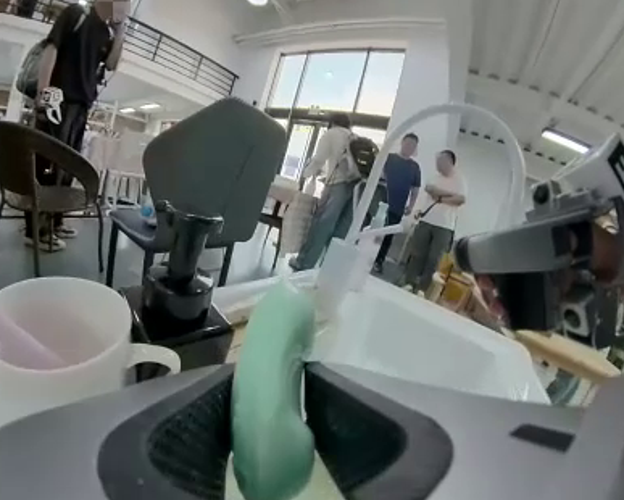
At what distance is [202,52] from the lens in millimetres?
4503

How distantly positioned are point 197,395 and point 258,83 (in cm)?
705.9

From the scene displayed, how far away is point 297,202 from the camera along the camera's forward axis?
1867 millimetres

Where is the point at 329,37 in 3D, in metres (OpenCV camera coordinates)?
(0.621, -4.886, 4.666)

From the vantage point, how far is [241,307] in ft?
0.785

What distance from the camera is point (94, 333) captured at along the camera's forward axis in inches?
3.58

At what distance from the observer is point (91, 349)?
0.087m

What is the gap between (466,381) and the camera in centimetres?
43.7

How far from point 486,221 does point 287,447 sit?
486.1 cm

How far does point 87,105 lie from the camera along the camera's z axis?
35.09 inches

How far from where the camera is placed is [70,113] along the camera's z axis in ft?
2.651

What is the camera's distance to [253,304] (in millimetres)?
257

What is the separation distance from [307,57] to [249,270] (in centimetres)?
593.9

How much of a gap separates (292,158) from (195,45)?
3672 mm

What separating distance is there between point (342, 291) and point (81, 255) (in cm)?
147.7

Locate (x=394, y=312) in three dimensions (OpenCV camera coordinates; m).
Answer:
(0.183, 0.136, 0.534)

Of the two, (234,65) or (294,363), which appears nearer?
(294,363)

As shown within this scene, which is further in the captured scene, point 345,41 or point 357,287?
point 345,41

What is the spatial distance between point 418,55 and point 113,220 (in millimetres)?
5744

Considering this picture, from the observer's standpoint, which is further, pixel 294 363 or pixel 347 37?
pixel 347 37

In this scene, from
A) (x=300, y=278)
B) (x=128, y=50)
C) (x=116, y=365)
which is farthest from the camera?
(x=128, y=50)

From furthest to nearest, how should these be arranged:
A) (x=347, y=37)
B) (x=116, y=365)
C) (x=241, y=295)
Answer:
(x=347, y=37) → (x=241, y=295) → (x=116, y=365)

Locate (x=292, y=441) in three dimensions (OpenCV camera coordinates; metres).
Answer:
(-0.004, 0.069, 0.075)
